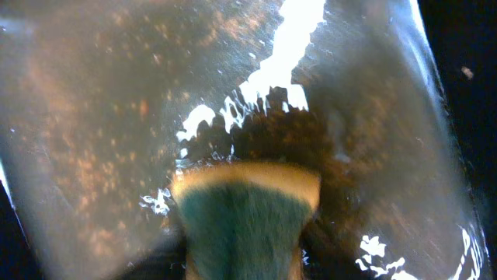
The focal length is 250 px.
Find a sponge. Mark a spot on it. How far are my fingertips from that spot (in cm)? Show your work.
Where the fingertips would meet: pixel (245, 231), depth ≈ 9.5 cm
Sponge: pixel (247, 202), depth ≈ 8.5 cm
Ahead = object depth - fingertip depth = 8.5 - 9.5 = -1.0 cm
Right of the fingertips ≈ 0.1 cm
Down from the fingertips ≈ -1.3 cm
Distance = √(ahead² + right² + down²) = √((-1.0)² + 0.1² + (-1.3)²) = 1.6 cm
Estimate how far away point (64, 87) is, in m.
0.10
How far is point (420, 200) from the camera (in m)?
0.10
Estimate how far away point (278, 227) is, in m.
0.09
